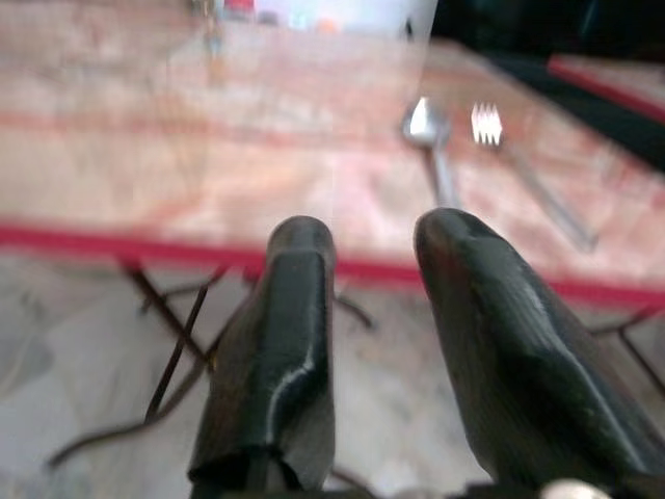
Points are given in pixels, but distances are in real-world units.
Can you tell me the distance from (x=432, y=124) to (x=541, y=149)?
113mm

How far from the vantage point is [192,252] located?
0.196 meters

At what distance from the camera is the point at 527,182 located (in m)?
0.300

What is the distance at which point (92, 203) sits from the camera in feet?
0.721

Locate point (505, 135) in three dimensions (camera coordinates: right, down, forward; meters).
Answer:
(0.166, -0.103, 0.395)

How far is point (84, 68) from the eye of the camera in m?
0.450

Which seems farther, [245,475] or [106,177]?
[106,177]

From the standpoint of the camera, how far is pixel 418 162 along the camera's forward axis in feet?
1.021

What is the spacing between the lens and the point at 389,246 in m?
0.212

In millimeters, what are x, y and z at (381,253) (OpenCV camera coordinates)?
(25, 4, 207)

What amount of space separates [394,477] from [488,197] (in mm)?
761

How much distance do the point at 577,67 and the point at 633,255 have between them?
2.828 feet

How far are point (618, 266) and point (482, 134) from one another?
7.67 inches

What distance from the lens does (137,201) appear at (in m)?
0.226

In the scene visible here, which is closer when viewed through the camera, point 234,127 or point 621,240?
point 621,240

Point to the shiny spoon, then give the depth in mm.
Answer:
(428, 131), 332 mm

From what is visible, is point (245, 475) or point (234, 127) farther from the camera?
point (234, 127)

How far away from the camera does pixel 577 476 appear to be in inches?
2.35
